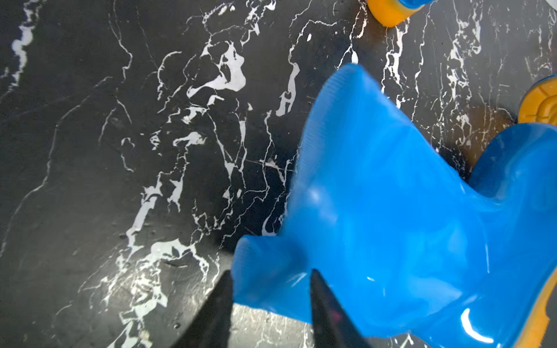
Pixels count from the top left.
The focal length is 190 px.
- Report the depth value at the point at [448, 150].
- 24.2 cm
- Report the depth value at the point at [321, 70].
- 19.0 cm
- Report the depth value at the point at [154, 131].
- 14.0 cm
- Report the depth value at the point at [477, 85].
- 27.3 cm
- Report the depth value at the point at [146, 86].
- 14.1 cm
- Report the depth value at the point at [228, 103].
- 15.9 cm
